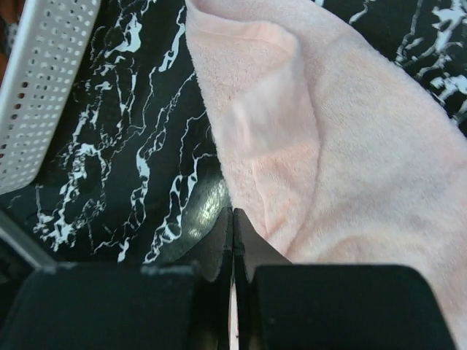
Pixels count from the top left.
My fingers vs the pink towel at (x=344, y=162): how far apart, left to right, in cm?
right by 9.7 centimetres
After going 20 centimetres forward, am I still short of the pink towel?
no
